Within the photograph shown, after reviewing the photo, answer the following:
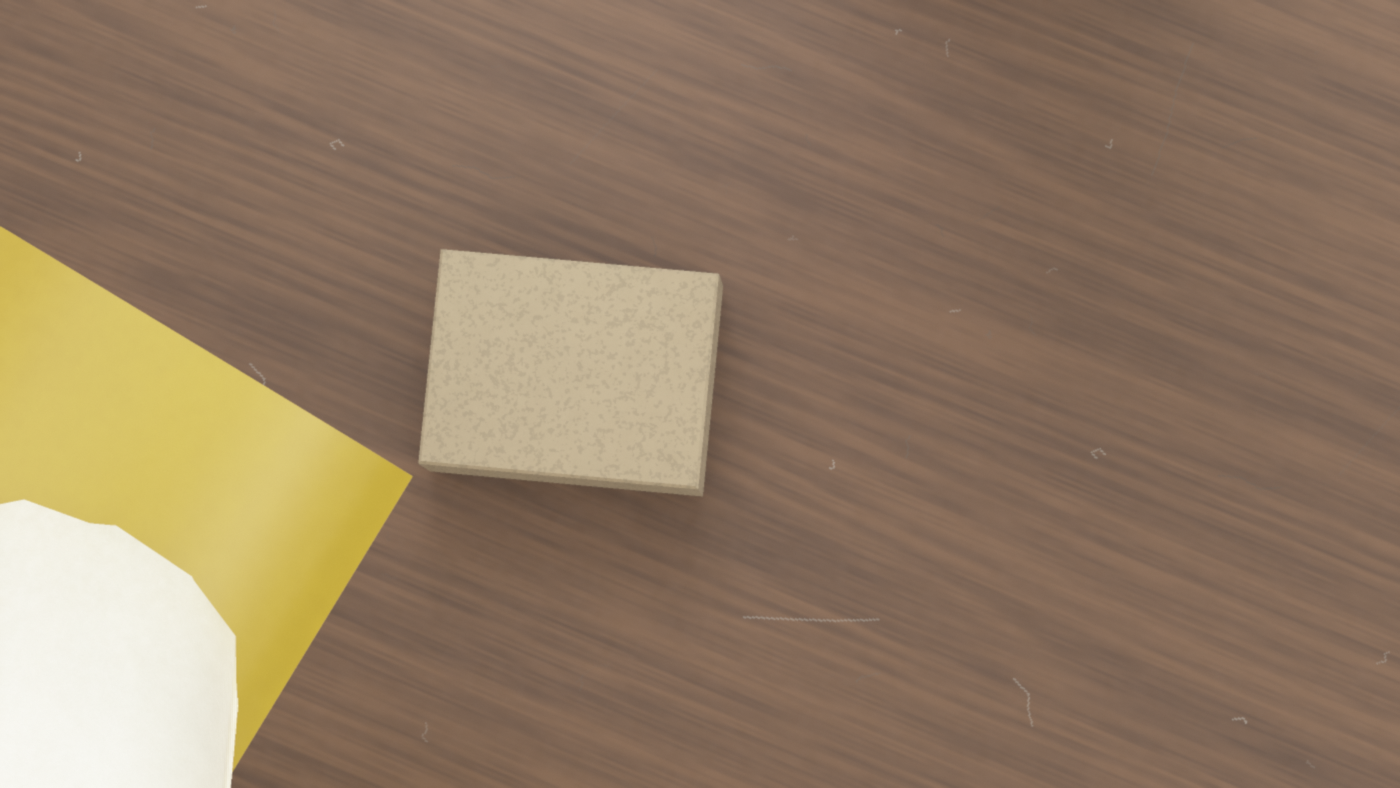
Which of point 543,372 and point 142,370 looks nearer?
point 142,370

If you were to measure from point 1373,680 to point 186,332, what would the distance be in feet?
1.126

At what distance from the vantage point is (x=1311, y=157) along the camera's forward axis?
1001mm

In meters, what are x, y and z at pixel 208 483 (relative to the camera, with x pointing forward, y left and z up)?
(0.707, 0.097, -0.018)

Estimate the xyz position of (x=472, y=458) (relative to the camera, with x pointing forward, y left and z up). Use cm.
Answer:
(97.7, 6.2, -1.8)

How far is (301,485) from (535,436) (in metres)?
0.261

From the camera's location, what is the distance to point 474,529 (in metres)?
1.002

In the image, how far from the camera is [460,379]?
98.0cm

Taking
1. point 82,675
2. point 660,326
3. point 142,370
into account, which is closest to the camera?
point 82,675

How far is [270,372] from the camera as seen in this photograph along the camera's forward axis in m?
1.009

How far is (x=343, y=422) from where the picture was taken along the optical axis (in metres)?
1.007

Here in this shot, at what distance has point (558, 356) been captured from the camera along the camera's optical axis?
979 millimetres

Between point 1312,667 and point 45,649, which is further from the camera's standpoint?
point 1312,667

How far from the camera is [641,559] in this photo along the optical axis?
99.8 centimetres

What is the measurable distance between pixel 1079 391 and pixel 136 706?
40.1 cm

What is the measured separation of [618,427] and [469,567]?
6.2cm

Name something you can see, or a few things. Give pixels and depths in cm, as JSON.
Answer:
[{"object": "box", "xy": [571, 372], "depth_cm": 97.8}]

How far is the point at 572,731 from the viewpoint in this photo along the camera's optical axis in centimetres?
99.4
